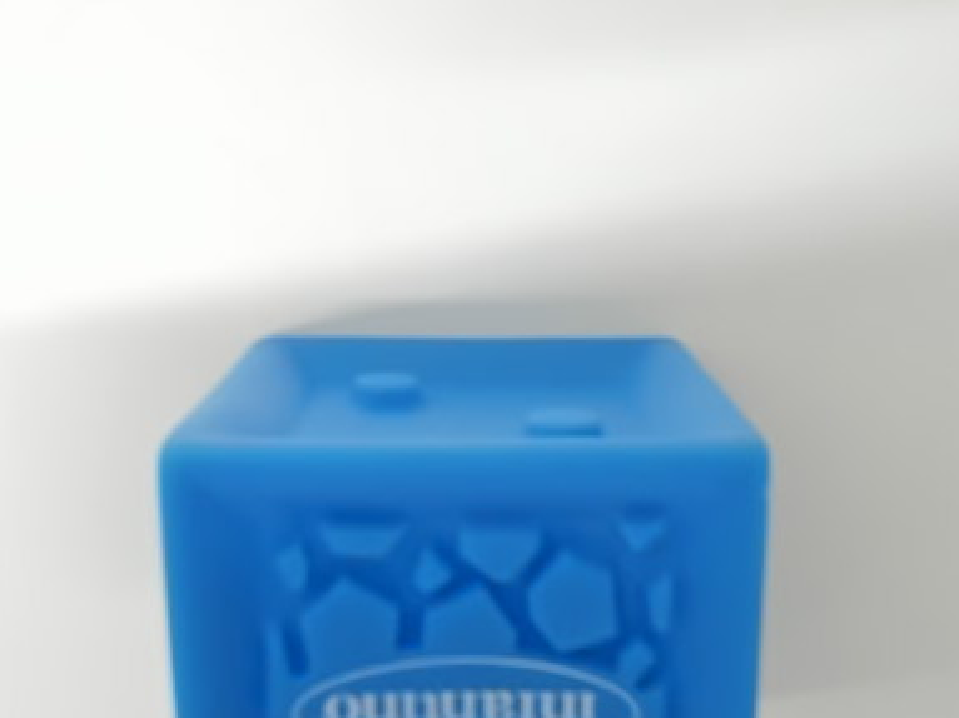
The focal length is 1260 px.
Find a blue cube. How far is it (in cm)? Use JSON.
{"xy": [461, 561], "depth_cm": 11.4}
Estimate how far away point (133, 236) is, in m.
0.153
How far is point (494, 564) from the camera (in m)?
0.114
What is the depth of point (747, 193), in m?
0.151
